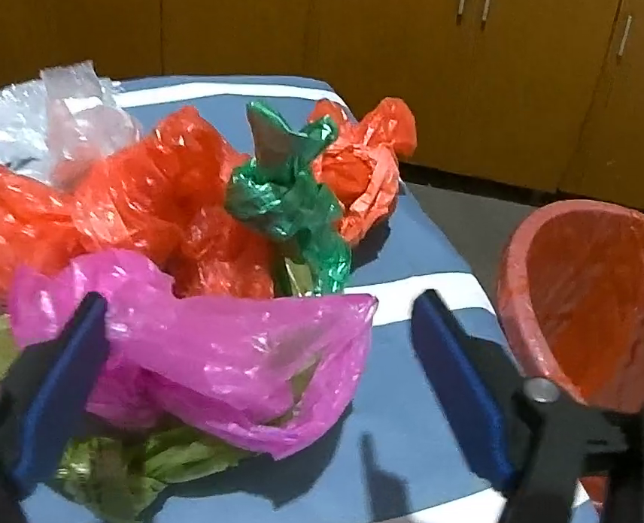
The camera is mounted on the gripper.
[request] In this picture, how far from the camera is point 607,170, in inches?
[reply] 44.0
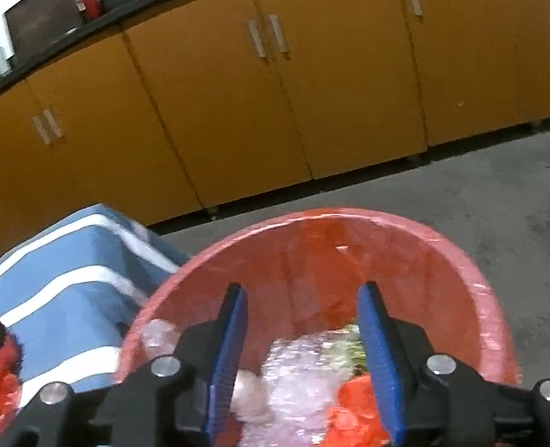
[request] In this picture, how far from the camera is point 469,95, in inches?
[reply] 39.3
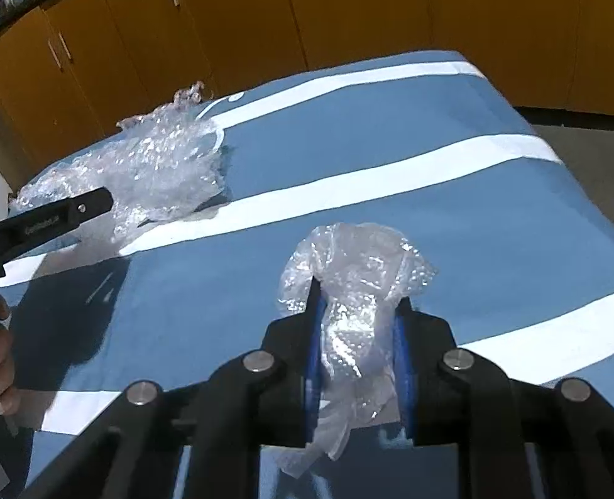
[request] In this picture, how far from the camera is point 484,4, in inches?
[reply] 28.2
